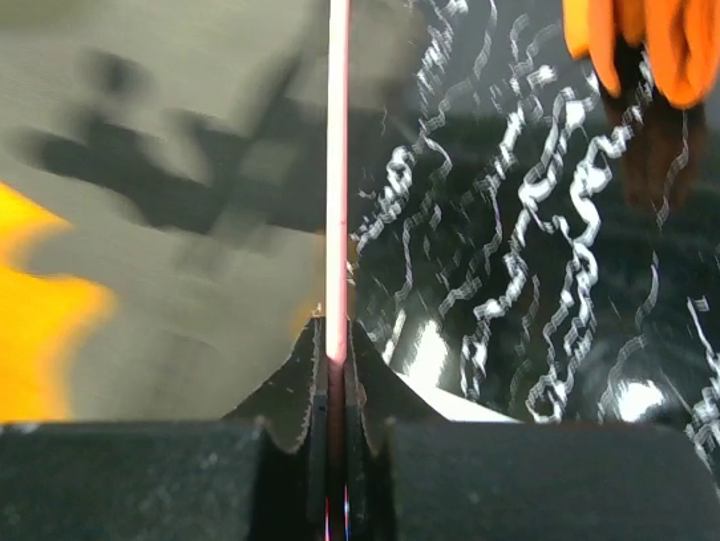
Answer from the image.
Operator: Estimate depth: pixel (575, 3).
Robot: 44.4 centimetres from the camera.
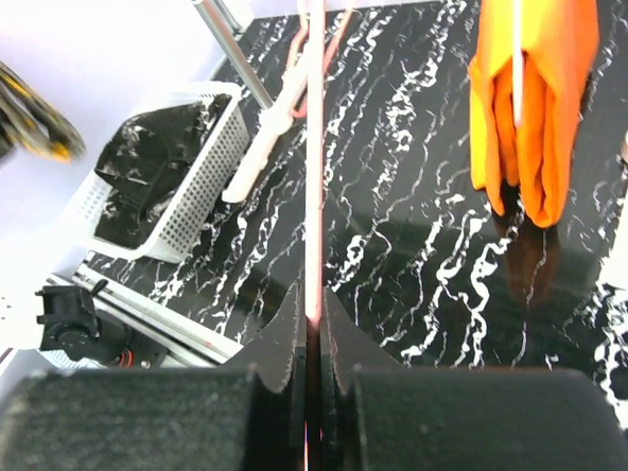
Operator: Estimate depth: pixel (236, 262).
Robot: 65.8 centimetres from the camera.
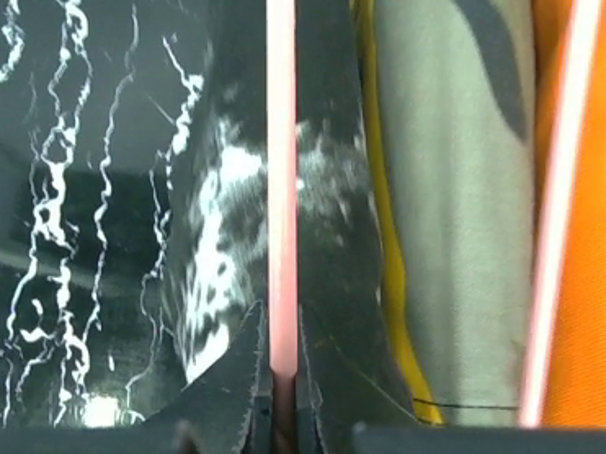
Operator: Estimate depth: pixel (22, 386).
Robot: 44.7 centimetres from the camera.
